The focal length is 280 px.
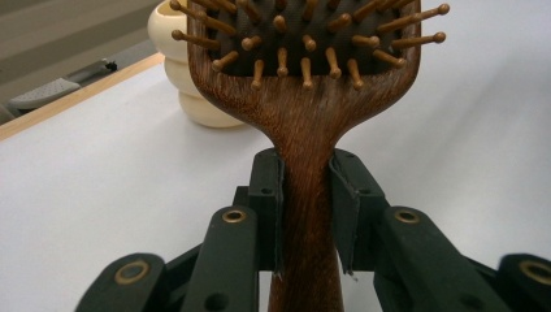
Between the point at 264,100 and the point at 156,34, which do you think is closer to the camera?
the point at 264,100

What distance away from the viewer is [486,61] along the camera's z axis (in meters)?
0.283

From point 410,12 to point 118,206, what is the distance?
0.731ft

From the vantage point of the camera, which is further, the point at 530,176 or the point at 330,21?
the point at 530,176

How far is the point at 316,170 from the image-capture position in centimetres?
9.0

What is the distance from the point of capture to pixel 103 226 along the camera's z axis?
203 millimetres

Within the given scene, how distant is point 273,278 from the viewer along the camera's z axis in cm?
9.1

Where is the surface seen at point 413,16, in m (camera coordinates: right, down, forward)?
(0.039, -0.040, 0.080)

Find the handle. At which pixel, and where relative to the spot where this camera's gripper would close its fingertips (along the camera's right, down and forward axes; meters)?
(306,215), offset (0.000, 0.011, -0.025)

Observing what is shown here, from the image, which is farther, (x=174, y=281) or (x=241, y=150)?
(x=241, y=150)

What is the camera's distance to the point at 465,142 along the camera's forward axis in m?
0.211

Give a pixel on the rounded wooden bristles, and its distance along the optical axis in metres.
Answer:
[306, 44], 0.082 metres

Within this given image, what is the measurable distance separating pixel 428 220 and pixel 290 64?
0.058 metres

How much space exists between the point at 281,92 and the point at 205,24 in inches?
1.19

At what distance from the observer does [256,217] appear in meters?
0.070

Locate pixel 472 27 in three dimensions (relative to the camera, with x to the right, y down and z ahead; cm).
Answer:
(23.7, -15.5, 33.8)

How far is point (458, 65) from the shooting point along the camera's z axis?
11.23 inches

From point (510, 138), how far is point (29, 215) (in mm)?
375

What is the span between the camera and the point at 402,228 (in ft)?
0.212
